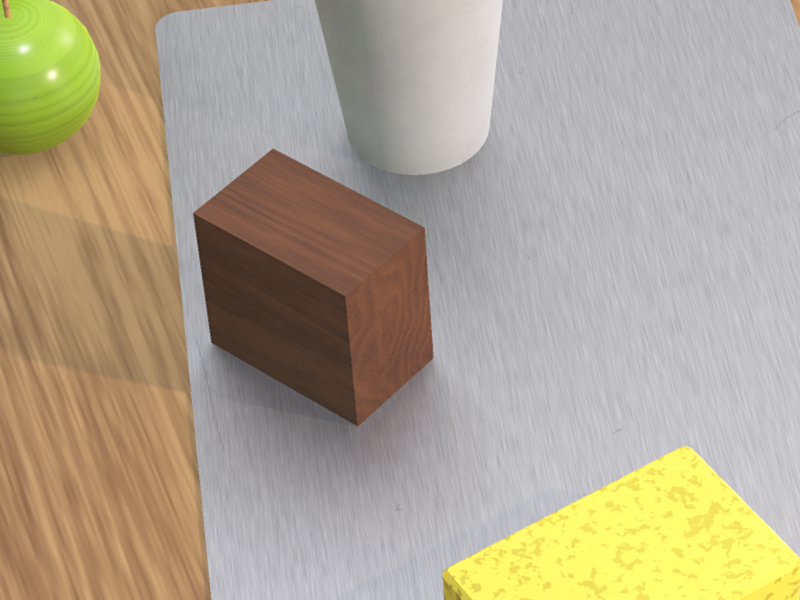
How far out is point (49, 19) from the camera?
118.3cm

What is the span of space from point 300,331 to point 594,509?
0.450ft

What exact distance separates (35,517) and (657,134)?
30.1 centimetres

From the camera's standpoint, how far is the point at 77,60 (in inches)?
46.55

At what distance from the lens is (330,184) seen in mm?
1088

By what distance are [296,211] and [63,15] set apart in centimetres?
16.8

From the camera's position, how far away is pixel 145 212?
3.883 ft

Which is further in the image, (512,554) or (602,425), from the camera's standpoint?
(602,425)

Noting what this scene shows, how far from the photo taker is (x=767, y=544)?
3.257 ft

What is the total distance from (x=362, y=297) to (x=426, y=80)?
12.6 centimetres

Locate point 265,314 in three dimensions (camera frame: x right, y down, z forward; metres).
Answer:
(-0.049, 0.005, 1.089)

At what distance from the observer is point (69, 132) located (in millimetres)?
1194

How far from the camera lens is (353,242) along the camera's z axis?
1065mm

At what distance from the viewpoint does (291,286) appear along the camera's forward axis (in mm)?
1066

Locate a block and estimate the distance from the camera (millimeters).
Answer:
(315, 285), 1055 millimeters

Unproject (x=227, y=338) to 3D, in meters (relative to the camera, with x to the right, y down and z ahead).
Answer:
(-0.064, 0.014, 1.117)

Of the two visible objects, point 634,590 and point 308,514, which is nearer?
point 634,590

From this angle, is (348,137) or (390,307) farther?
(348,137)
